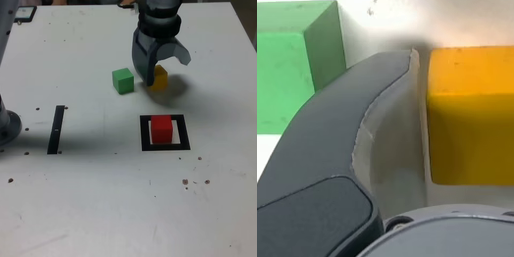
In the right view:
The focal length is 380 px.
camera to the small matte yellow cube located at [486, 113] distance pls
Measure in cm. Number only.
12.3
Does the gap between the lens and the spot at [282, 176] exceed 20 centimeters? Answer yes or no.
no
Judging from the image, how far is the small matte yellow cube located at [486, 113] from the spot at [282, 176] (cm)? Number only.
6.9
